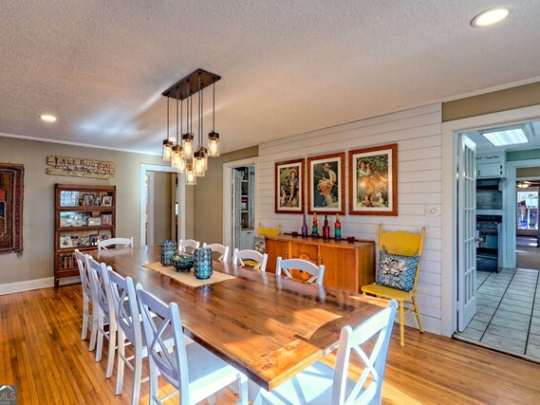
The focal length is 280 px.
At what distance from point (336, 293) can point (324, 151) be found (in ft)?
8.33

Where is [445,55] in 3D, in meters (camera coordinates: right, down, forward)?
(1.27, -1.07, 2.12)

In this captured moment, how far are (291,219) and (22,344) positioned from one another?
3.46 meters

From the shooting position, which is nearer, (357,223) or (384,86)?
(384,86)

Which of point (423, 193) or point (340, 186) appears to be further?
point (340, 186)

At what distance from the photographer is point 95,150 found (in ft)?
16.6

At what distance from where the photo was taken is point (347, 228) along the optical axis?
3.79 meters

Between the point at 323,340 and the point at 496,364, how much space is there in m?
2.21

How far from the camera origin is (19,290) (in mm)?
4302

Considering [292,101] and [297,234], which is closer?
[292,101]

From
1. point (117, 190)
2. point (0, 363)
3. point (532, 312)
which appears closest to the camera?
point (0, 363)

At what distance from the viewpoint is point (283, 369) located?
1.02 metres

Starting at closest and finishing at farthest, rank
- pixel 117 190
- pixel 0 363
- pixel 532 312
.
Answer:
pixel 0 363 → pixel 532 312 → pixel 117 190

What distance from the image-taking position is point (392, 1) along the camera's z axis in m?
1.54

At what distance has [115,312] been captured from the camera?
2134 mm

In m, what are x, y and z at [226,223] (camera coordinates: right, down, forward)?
(-0.86, 0.41, 5.53)

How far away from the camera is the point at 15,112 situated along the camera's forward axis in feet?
10.4

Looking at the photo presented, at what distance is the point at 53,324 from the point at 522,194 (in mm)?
15005

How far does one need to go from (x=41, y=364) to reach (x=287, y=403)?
233 cm

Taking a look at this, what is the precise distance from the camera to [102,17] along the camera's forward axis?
62.4 inches

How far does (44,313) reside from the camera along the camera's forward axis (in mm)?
3470

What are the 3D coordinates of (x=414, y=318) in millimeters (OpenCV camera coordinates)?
(1591, 1282, 3212)

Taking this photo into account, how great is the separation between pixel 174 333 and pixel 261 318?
445 mm
